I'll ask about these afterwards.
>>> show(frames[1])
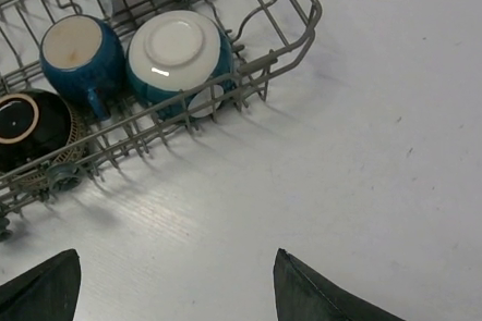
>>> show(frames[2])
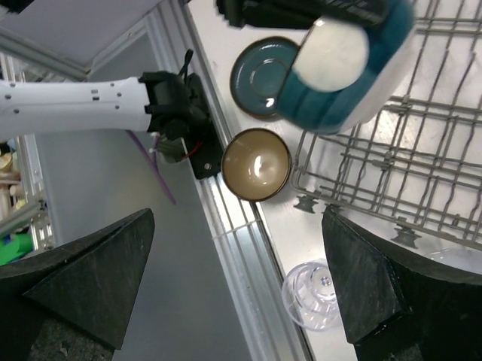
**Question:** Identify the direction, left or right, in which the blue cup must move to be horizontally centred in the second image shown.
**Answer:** left

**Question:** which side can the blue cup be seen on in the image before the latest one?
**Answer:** left

